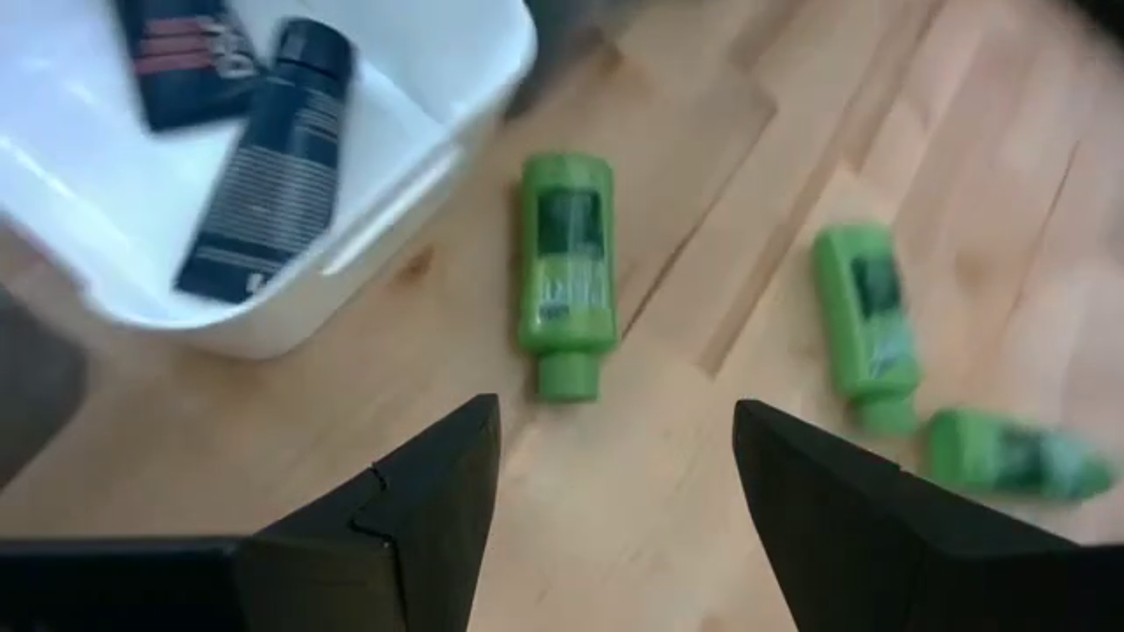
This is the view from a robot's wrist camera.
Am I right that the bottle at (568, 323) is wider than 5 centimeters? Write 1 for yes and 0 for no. 0
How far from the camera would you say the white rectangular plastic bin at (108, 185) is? ~19.5 centimeters
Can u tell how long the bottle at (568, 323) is ~9.8 centimeters
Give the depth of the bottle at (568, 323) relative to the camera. ~21.0 centimeters
